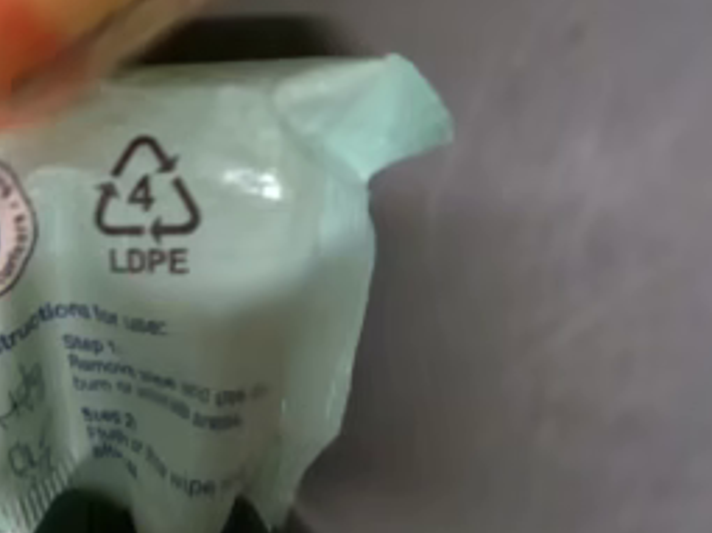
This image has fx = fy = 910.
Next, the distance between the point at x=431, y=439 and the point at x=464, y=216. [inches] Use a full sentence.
Measured point to point, the point at x=431, y=439 and the point at x=464, y=216 are 1.0 in apart.
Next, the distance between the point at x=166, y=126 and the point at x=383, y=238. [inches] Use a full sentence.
Measured point to point, the point at x=166, y=126 and the point at x=383, y=238 are 1.2 in apart.
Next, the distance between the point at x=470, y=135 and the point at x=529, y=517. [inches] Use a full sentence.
Measured point to point, the point at x=470, y=135 and the point at x=529, y=517 are 1.8 in apart.
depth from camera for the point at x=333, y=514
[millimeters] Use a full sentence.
The camera is separated from the point at x=333, y=514 by 110 mm.
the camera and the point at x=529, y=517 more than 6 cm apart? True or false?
true
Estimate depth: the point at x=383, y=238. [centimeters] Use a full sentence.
The camera sees the point at x=383, y=238 at a depth of 10.3 cm.
